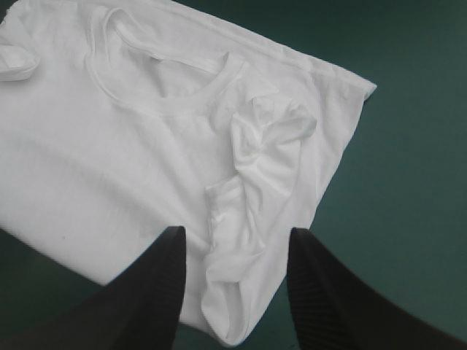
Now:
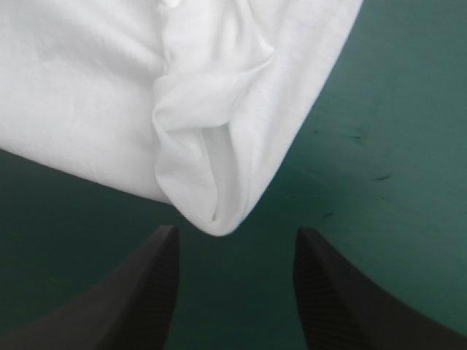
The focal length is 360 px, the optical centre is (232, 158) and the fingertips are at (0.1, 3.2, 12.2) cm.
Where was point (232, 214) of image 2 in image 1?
[237, 335]
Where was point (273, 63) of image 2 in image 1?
[265, 252]
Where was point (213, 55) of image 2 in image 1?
[236, 246]
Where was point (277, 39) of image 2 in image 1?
[267, 241]
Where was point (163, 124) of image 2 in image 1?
[210, 277]
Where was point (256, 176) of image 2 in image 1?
[252, 314]
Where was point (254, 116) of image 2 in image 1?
[253, 280]
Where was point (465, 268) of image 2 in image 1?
out of view
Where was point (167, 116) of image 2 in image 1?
[212, 273]
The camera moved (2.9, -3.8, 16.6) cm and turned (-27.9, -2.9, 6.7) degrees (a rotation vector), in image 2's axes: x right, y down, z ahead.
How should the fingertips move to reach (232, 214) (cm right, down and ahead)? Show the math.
In image 1: (237, 335)
Lens distortion: small
Without the rotation = (237, 335) rotated by (27.9, 2.9, -6.7) degrees = (263, 145)
Disparity in y = 145 - 214 = -69 px
Pixels from centre = 145 - 158 = -13 px
Depth = (focal length · move down - pixels from centre · move ahead) / disparity = (360 · (-3.8) - (-13) · 16.6) / (-69) = (-1368 - (-215.8)) / (-69) = -1152.2 / (-69) = 16.7 cm
Right of the camera = (x - centre x) · depth / focal length = (232 - 232) · 16.7 / 360 = 0.0 cm
Down from the camera = (y - centre y) · depth / focal length = (214 - 158) · 16.7 / 360 = 2.6 cm
From the fingertips = (right, down, depth) - fingertips = (0.0, 2.6, 16.7) - (0.1, 3.2, 12.2) = (-0.1, -0.6, 4.5) cm
Would closing now pinch that exact spot? no
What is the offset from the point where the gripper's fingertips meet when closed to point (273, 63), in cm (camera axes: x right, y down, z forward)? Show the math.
In image 1: (265, 252)
Lens distortion: small
Without the rotation = (265, 252) rotated by (27.9, 2.9, -6.7) degrees = (284, 68)
Disparity in x = 284 - 273 = 11 px
Pixels from centre = 284 - 232 = 52 px
Depth = (focal length · move right - pixels from centre · move ahead) / disparity = (360 · 2.9 - 52 · 16.6) / 11 = (1044 - 863.2) / 11 = 180.8 / 11 = 16.4 cm
Right of the camera = (x - centre x) · depth / focal length = (273 - 232) · 16.4 / 360 = 1.9 cm
Down from the camera = (y - centre y) · depth / focal length = (63 - 158) · 16.4 / 360 = -4.3 cm
From the fingertips = (right, down, depth) - fingertips = (1.9, -4.3, 16.4) - (0.1, 3.2, 12.2) = (1.8, -7.5, 4.2) cm
Would closing now pinch that exact spot? no
